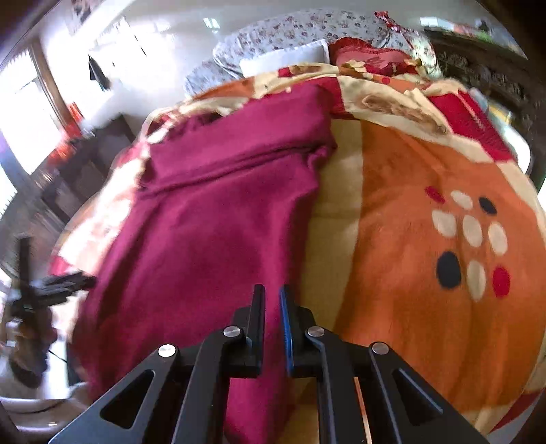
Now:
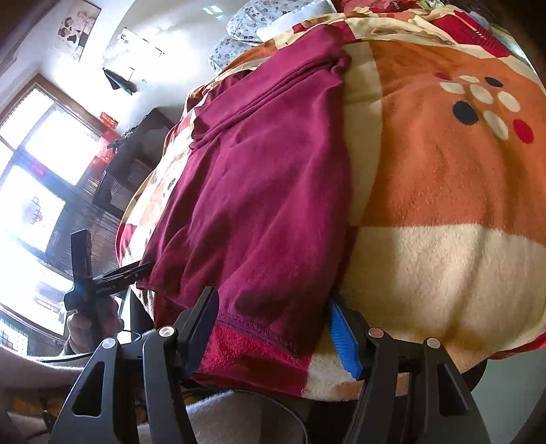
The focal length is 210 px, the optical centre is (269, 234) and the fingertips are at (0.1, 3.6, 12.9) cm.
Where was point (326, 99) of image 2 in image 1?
[292, 213]
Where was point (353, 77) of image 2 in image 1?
[332, 177]
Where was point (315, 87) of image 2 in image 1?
[283, 182]
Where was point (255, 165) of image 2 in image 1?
[192, 282]
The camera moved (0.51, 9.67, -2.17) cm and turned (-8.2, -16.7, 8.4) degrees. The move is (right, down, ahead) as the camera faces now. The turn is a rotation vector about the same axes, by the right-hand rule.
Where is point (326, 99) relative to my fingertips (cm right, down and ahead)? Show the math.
In image 1: (292, 213)
Lens distortion: too large to triangulate
Estimated depth ≈ 18.5 cm
Right of the camera ≈ 6.1 cm
Down from the camera ≈ -14.6 cm
Offset = (right, down, depth) - fingertips = (6.1, -14.6, 18.5) - (0.1, 3.6, 12.9) = (6.0, -18.2, 5.6) cm
Would closing now pinch that exact spot? no
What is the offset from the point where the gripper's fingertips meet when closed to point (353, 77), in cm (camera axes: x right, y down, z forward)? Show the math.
In image 1: (332, 177)
Lens distortion: too large to triangulate
Estimated depth ≈ 19.6 cm
Right of the camera ≈ 10.7 cm
Down from the camera ≈ -20.1 cm
Offset = (right, down, depth) - fingertips = (10.7, -20.1, 19.6) - (0.1, 3.6, 12.9) = (10.6, -23.7, 6.7) cm
Would closing now pinch that exact spot? no
